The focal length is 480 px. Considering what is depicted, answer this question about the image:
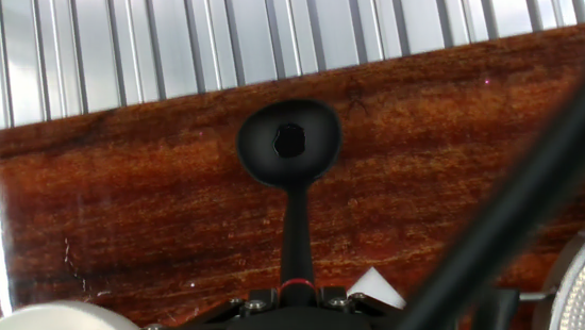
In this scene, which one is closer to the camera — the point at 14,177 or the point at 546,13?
the point at 546,13

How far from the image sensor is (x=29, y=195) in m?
0.486

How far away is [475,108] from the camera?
443 millimetres

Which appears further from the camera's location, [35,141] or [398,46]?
[35,141]

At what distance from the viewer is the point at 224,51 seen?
47.7cm

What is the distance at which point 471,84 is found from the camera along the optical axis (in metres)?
0.446

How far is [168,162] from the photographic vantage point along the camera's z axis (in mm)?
472

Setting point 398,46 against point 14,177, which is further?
point 14,177

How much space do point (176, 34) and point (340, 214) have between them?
24.2 cm

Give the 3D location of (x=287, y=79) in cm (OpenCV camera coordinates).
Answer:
(-0.5, -8.3, 46.7)

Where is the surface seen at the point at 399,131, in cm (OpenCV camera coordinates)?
(10.0, -3.1, 44.9)

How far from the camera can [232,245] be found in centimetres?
45.8

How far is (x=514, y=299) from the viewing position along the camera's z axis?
32.7 centimetres

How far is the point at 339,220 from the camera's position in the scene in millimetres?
448

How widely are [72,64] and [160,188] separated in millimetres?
157

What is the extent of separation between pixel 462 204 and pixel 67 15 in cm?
43.3

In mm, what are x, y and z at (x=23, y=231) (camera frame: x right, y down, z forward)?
(-267, 66, 483)

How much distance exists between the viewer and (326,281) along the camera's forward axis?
1.459 ft

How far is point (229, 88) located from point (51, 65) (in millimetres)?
186

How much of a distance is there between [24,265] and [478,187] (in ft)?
1.453

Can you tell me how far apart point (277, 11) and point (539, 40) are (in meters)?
0.248
